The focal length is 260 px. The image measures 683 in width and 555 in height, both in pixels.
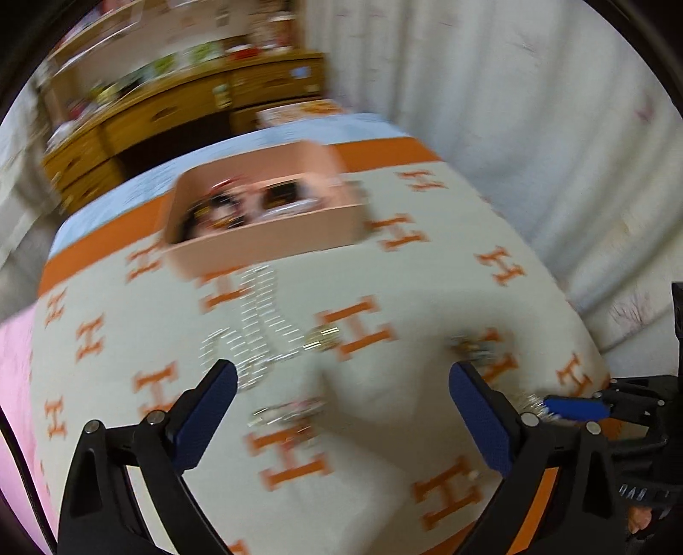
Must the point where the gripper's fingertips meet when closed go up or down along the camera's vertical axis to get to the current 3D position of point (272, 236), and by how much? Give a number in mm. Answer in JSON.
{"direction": "up", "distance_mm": 78}

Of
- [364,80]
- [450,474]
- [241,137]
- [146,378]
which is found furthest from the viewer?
[364,80]

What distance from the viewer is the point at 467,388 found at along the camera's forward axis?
0.090 meters

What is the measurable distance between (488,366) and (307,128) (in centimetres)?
42.8

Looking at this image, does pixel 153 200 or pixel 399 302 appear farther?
pixel 153 200

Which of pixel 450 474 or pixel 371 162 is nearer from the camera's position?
pixel 450 474

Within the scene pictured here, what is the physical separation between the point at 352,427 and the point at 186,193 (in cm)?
28.3

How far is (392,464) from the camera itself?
149mm

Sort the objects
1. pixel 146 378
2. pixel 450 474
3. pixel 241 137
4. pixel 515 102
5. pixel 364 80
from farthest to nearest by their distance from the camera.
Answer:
pixel 364 80 → pixel 241 137 → pixel 515 102 → pixel 146 378 → pixel 450 474

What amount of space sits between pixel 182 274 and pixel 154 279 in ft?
0.135

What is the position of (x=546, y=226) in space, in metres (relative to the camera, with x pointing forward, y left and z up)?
(0.279, -0.292, 0.089)

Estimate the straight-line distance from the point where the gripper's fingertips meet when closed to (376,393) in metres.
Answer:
0.066

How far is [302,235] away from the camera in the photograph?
0.715 feet

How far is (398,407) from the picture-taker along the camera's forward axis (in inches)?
6.75

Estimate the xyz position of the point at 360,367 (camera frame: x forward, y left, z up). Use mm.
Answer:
(186, -15, -57)

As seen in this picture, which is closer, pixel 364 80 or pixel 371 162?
pixel 371 162

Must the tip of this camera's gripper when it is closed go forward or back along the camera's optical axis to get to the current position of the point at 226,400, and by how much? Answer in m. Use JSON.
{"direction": "back", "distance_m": 0.037}

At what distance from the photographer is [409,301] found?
217 millimetres

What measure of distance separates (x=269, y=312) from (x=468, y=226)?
0.232 meters

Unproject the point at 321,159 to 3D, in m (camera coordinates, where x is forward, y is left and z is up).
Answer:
(0.267, 0.021, 0.145)

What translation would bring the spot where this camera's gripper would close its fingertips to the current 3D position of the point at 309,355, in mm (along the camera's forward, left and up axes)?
(59, 22, -14)

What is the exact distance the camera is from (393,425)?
16.4cm

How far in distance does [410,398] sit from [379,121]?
1.497 feet

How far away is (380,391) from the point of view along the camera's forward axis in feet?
0.581

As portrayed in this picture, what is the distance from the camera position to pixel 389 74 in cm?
49.8

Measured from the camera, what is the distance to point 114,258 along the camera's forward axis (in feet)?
0.748

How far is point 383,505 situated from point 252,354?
14.8 centimetres
